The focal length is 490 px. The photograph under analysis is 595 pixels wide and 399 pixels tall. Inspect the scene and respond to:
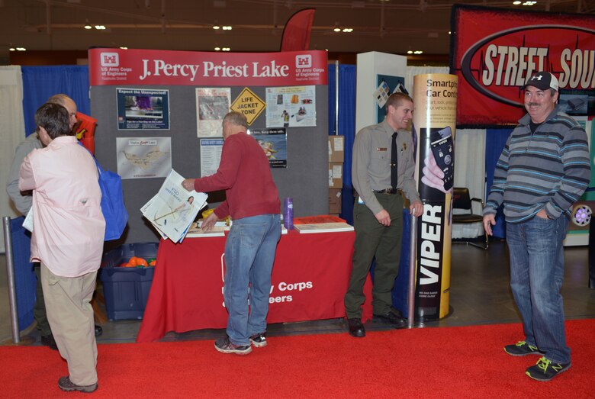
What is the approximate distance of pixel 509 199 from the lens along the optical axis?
2.99 metres

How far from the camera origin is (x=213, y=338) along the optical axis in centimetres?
362

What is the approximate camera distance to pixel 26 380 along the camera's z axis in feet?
9.64

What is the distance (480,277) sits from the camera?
553 cm

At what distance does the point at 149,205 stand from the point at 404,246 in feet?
6.77

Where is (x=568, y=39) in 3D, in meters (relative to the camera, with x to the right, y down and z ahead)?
(3.50, -2.07, 6.32)

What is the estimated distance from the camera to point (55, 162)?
8.31ft

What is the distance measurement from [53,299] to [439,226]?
2.81 meters

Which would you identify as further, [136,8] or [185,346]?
[136,8]

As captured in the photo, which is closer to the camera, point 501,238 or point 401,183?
point 401,183

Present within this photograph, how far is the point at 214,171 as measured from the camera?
15.2ft

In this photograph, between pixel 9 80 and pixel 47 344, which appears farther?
pixel 9 80

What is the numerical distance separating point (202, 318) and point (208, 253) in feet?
1.66

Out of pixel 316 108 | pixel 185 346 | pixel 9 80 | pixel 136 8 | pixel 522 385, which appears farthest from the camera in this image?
pixel 136 8

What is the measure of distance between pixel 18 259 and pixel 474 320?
367 cm

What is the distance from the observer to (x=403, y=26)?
1231 cm

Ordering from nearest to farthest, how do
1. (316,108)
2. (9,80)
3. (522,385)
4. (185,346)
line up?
(522,385)
(185,346)
(316,108)
(9,80)

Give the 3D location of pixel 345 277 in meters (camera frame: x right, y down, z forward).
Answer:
(0.38, 0.61, 3.84)

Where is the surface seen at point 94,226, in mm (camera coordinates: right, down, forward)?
(-1111, 150, 2674)

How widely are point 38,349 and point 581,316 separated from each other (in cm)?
432

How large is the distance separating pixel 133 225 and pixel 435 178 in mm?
2782

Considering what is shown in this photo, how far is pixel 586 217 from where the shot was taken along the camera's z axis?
6973 mm

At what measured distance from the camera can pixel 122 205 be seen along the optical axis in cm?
302
